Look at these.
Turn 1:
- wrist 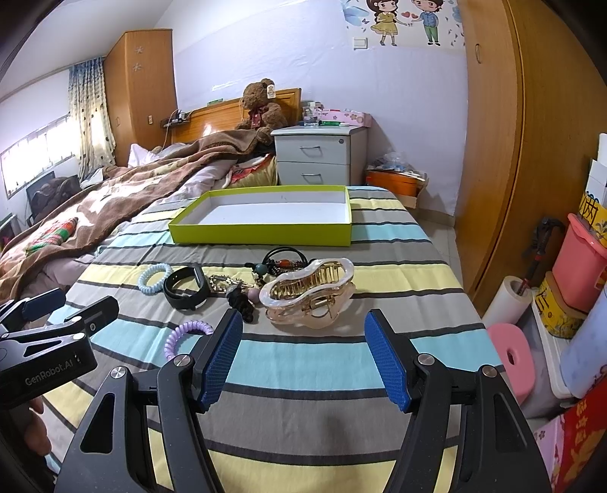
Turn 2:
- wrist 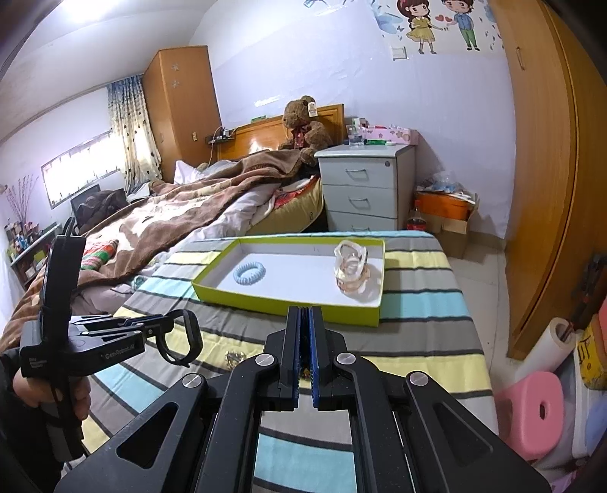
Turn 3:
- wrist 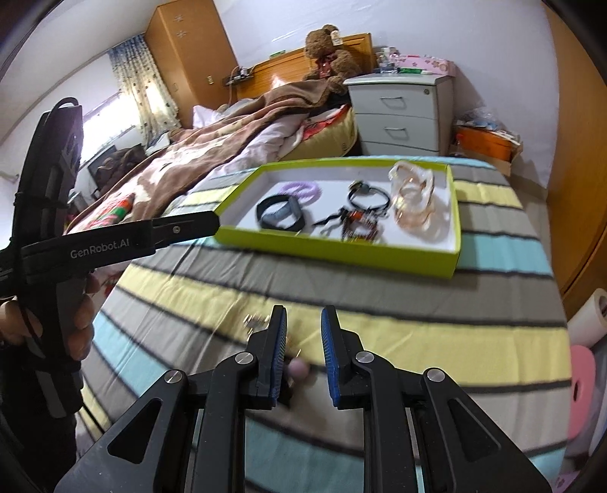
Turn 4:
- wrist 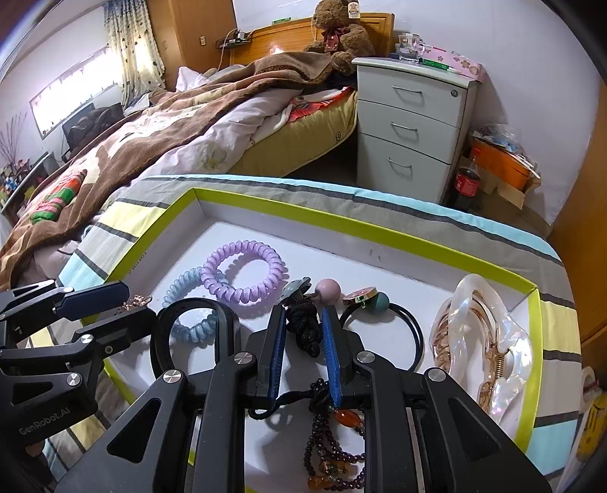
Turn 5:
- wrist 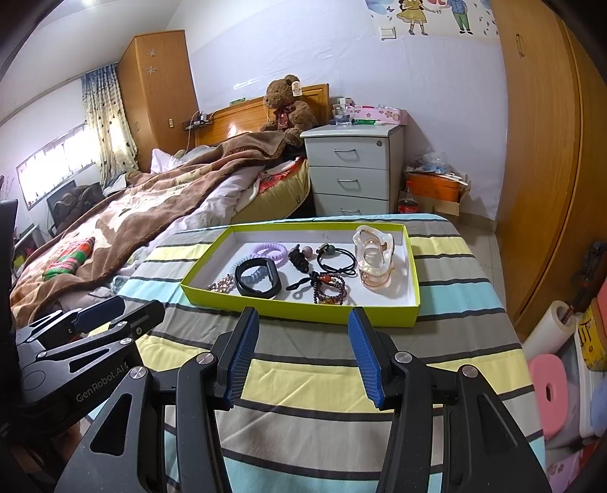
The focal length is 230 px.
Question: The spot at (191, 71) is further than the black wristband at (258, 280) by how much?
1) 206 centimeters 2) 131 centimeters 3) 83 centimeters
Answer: 2

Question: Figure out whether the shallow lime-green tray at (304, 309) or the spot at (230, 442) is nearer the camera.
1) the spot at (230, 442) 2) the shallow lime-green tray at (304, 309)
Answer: 1

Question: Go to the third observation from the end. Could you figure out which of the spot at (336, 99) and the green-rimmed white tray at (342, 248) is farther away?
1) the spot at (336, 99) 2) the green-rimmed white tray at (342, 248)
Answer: 1

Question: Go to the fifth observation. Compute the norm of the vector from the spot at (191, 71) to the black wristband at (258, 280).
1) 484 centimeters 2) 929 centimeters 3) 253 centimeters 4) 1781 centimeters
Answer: 3

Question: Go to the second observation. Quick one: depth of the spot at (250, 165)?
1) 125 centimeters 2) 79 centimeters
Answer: 1

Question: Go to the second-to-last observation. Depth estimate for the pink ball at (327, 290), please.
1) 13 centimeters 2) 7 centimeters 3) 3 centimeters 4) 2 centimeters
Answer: 1

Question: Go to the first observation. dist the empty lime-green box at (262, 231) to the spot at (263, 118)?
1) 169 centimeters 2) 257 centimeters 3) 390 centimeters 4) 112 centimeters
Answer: 4

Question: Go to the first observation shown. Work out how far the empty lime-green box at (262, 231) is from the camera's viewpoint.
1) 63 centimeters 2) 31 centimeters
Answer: 2

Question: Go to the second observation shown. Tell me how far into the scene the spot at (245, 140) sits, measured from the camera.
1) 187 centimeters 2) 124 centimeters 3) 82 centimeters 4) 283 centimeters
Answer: 1

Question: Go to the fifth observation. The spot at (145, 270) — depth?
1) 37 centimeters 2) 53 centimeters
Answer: 1

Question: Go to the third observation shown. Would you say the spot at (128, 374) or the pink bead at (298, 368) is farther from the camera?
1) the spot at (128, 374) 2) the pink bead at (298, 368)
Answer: 1

